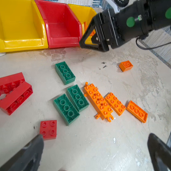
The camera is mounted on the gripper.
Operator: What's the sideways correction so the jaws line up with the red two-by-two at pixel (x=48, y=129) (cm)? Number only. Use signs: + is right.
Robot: -9.4
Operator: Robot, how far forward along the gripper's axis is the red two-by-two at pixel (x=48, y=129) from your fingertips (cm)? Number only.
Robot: 8.8
